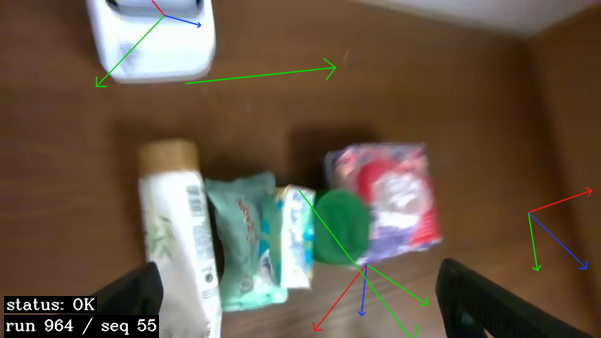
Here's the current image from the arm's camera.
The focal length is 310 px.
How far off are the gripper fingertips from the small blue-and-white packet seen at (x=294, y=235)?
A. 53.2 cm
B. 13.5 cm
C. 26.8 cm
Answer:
B
